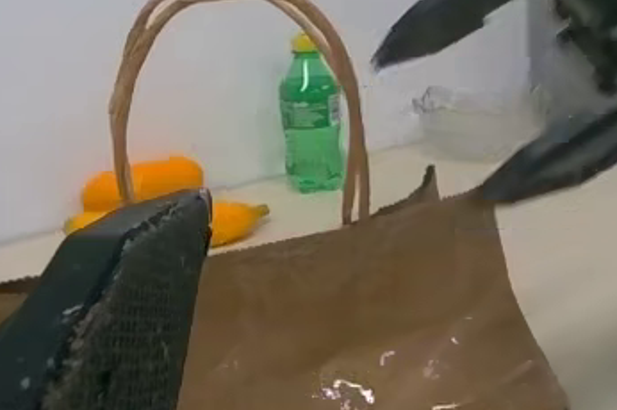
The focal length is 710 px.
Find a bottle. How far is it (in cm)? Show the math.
Position in the image: (309, 90)
Edges: (282, 114), (339, 111)
Size in pixels = sqrt((339 - 282)^2 + (114 - 111)^2) = 57 px
Actual size: about 5.7 cm
Distance = focal length * actual size / size in pixels = 710 * 5.7 / 57 = 71.0 cm
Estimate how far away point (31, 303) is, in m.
0.07
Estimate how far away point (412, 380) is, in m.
0.28
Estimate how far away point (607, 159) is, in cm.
26.0
